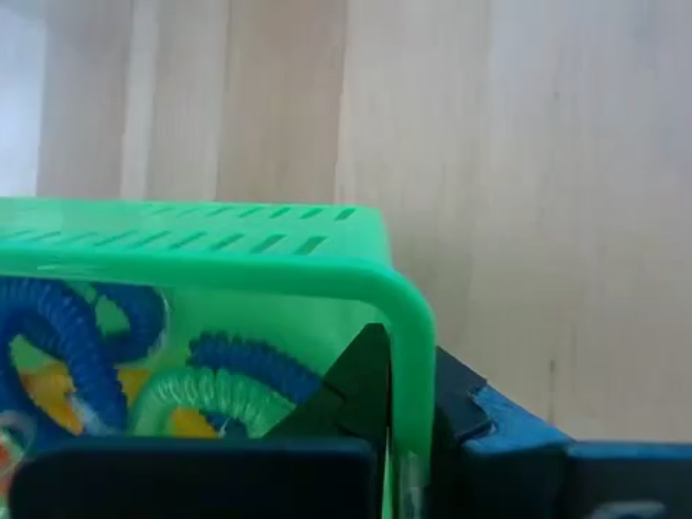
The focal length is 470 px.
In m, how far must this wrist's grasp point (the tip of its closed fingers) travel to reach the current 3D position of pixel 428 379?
0.04

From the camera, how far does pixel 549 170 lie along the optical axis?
14.3 centimetres

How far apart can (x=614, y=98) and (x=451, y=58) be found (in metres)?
0.05

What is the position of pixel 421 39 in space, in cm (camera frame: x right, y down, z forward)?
(2.5, -7.4, 15.6)

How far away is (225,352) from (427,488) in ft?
0.30

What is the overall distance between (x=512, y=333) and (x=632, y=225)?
0.153 ft

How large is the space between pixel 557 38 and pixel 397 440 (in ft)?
0.43

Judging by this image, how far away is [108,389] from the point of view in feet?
0.45

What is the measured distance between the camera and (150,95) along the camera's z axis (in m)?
0.19

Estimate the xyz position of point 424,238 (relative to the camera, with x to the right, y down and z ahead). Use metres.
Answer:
(0.026, -0.007, 0.154)

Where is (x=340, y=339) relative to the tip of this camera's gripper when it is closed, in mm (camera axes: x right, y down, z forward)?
(-11, 5, 39)

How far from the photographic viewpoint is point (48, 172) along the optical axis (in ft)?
0.68

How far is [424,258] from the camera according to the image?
6.07 inches

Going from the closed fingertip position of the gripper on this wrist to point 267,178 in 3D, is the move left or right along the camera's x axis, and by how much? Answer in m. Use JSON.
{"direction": "left", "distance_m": 0.038}

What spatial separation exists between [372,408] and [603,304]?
0.10 m

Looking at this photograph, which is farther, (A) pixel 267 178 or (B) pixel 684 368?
(A) pixel 267 178

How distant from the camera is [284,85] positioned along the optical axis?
0.17m

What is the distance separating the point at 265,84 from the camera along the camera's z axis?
17.4 centimetres

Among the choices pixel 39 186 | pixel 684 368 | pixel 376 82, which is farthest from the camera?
pixel 39 186

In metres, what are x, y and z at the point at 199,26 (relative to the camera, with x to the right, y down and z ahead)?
(-0.058, -0.092, 0.184)

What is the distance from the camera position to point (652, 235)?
0.439 feet

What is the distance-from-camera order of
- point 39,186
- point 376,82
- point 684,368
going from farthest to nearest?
point 39,186, point 376,82, point 684,368

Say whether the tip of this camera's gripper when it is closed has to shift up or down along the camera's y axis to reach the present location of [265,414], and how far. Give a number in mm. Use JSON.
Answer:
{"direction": "down", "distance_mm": 27}

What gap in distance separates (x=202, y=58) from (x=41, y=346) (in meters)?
0.12

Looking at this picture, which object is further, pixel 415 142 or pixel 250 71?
pixel 250 71

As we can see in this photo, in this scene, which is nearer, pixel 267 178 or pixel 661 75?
pixel 661 75

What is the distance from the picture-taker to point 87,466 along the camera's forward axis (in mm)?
34
